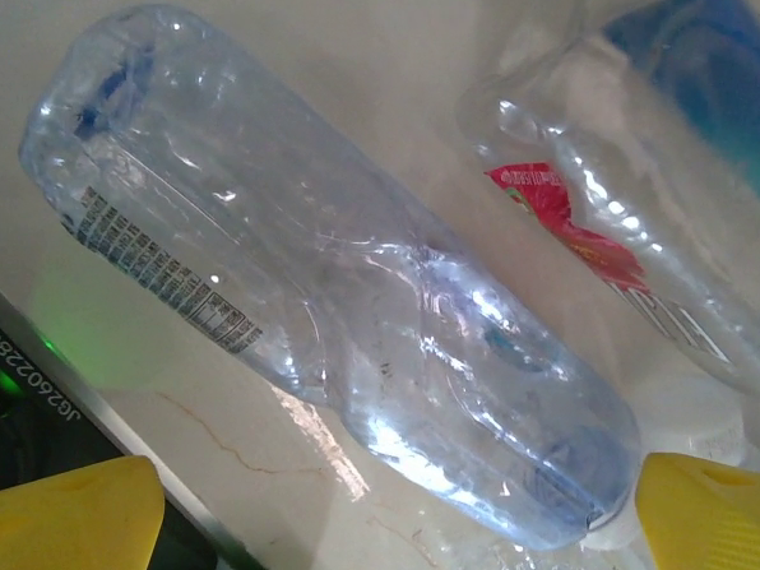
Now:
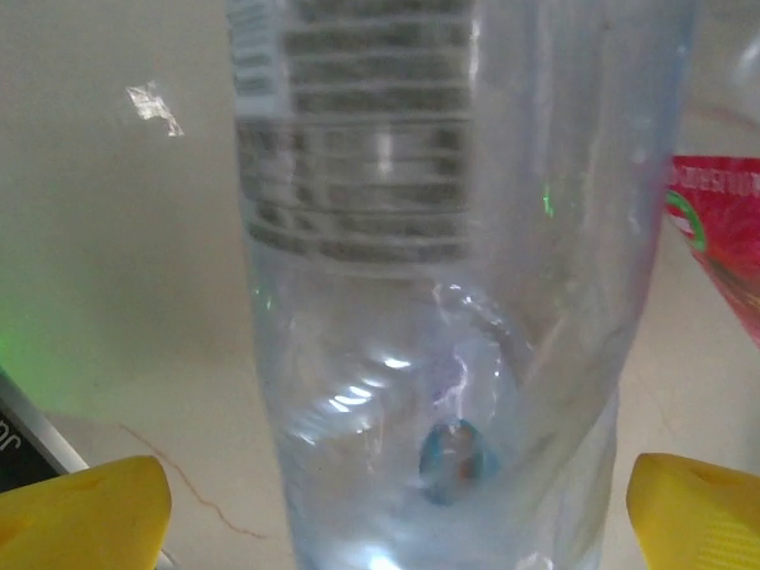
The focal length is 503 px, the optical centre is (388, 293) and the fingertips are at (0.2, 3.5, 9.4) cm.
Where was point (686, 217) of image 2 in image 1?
[522, 202]
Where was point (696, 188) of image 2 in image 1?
[520, 183]
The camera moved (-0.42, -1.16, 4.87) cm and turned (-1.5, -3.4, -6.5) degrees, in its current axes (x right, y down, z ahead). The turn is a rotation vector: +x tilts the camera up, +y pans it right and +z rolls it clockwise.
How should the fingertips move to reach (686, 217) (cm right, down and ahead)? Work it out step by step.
Same point in image 1: (522, 202)
Lens distortion: small
With the camera's turn undone = (522, 202) rotated by (1.5, 3.4, 6.5) degrees = (566, 204)
Shift in x = 566 - 686 = -120 px
Pixels from centre = 566 - 388 = 178 px
Depth = (focal length × move right - pixels from centre × move ahead) / shift = (503 × (-0.42) - 178 × 4.87) / (-120) = (-211.26 - 866.86) / (-120) = -1078.12 / (-120) = 9.0 cm
Right of the camera = (x - centre x) × depth / focal length = (686 - 388) × 9.0 / 503 = 5.3 cm
Down from the camera = (y - centre y) × depth / focal length = (217 - 293) × 9.0 / 503 = -1.4 cm
Offset = (right, down, depth) - fingertips = (5.3, -1.4, 9.0) - (0.2, 3.5, 9.4) = (5.1, -4.9, -0.4) cm
Between the fingers? no
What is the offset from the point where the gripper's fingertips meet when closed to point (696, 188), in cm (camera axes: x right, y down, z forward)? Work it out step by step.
Same point in image 1: (520, 183)
Lens distortion: small
With the camera's turn undone = (520, 183) rotated by (1.5, 3.4, 6.5) degrees = (566, 185)
Shift in x = 566 - 696 = -130 px
Pixels from centre = 566 - 388 = 178 px
Depth = (focal length × move right - pixels from centre × move ahead) / shift = (503 × (-0.42) - 178 × 4.87) / (-130) = (-211.26 - 866.86) / (-130) = -1078.12 / (-130) = 8.3 cm
Right of the camera = (x - centre x) × depth / focal length = (696 - 388) × 8.3 / 503 = 5.1 cm
Down from the camera = (y - centre y) × depth / focal length = (188 - 293) × 8.3 / 503 = -1.7 cm
Offset = (right, down, depth) - fingertips = (5.1, -1.7, 8.3) - (0.2, 3.5, 9.4) = (4.9, -5.2, -1.1) cm
Between the fingers? no
